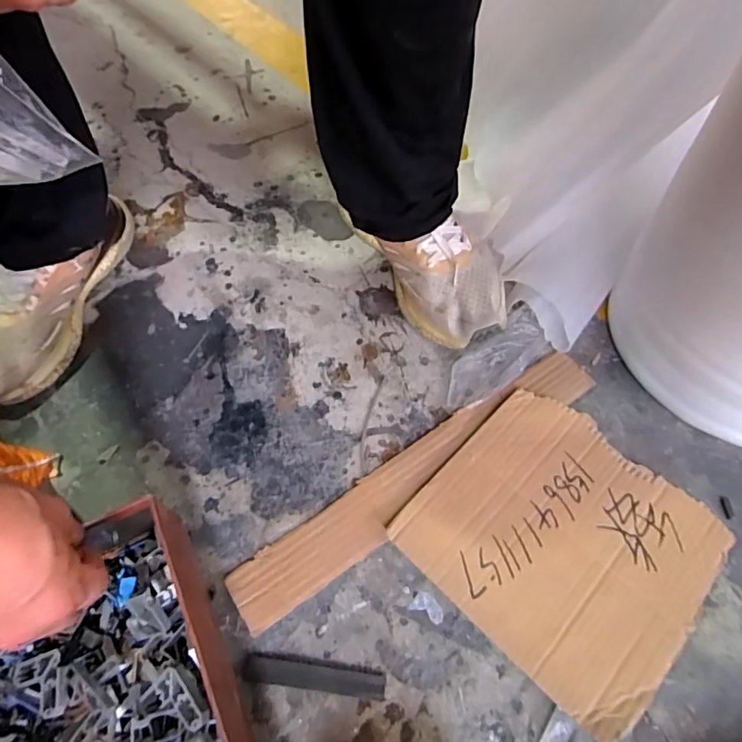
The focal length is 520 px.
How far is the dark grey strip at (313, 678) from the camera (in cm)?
39.9
